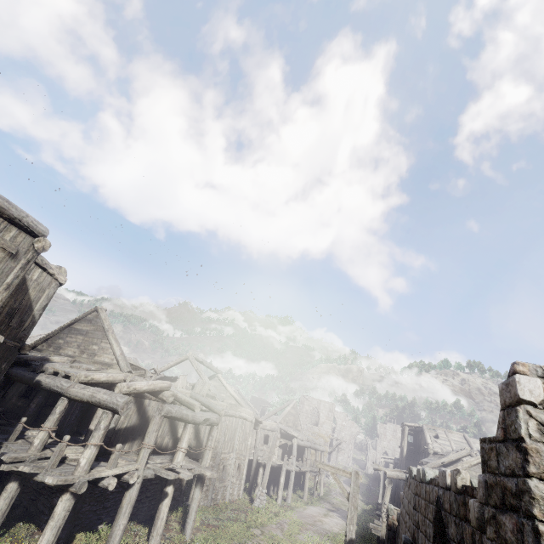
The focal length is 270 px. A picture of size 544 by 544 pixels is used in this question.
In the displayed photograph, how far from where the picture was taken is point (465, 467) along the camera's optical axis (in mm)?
17078

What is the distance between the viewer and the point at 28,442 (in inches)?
403

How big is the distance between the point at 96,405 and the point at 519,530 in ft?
36.6

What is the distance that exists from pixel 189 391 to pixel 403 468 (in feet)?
111

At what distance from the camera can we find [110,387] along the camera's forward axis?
1236cm

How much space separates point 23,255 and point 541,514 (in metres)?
10.9

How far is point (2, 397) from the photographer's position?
13977 mm

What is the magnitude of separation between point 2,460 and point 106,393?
3.86 metres

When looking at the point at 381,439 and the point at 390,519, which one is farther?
the point at 381,439

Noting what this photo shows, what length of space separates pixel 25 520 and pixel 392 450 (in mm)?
69102

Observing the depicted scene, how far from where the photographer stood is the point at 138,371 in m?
14.6

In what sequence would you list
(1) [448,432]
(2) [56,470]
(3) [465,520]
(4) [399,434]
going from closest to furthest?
(3) [465,520]
(2) [56,470]
(1) [448,432]
(4) [399,434]

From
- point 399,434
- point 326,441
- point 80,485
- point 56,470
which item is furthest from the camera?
point 399,434

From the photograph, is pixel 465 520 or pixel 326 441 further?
pixel 326 441

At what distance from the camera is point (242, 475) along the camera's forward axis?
21344mm

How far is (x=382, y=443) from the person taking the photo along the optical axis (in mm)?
61625

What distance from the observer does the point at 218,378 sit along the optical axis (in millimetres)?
26250

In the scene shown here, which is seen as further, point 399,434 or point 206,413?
point 399,434

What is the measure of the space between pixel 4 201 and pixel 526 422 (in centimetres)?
1107

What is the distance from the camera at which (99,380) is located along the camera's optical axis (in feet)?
37.2

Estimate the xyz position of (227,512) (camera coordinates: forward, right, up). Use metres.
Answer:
(16.94, -2.78, -14.95)

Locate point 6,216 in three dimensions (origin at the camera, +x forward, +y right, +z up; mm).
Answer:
(7000, -6836, 1433)

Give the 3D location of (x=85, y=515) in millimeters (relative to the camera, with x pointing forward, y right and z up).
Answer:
(10250, -7031, -9177)
